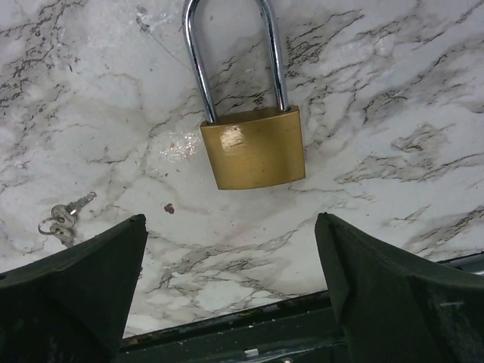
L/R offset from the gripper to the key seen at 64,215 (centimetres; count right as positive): -13
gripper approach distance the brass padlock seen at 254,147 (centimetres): 5
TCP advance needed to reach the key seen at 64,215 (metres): 0.05
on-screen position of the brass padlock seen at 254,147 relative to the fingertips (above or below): above
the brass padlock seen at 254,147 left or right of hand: right
